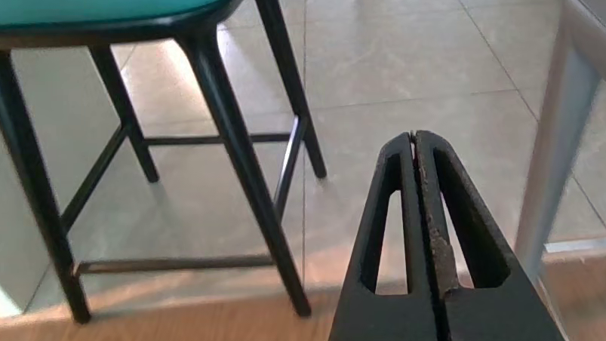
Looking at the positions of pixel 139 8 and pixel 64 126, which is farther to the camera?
pixel 64 126

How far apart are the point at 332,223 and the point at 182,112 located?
0.634m

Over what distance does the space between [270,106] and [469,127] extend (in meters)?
0.554

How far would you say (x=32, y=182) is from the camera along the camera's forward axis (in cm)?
74.2

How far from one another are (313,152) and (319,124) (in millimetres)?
246

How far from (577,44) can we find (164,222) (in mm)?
894

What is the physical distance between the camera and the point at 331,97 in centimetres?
138.7

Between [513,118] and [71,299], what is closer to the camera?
[71,299]

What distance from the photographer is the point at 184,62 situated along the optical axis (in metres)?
1.665

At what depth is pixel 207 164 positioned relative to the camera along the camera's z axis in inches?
48.25

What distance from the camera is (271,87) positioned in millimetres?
1477

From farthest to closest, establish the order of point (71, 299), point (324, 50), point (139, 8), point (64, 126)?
point (324, 50)
point (64, 126)
point (71, 299)
point (139, 8)

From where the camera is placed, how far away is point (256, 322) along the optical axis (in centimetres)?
86.7

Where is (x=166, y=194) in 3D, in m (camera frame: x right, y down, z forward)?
(-0.302, 0.053, 1.159)

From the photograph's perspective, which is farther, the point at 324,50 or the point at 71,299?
the point at 324,50

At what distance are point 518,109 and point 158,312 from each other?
97.4cm

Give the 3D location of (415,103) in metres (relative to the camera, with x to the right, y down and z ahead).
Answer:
(0.312, -0.185, 1.310)

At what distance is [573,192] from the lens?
0.973 meters

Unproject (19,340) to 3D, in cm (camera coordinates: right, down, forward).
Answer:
(-47.9, 29.2, 91.5)

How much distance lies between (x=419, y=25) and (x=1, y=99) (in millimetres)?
1350

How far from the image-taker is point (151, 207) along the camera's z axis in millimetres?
1134

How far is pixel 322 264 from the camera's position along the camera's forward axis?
93.8 centimetres

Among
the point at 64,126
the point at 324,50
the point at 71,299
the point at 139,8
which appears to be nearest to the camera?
the point at 139,8
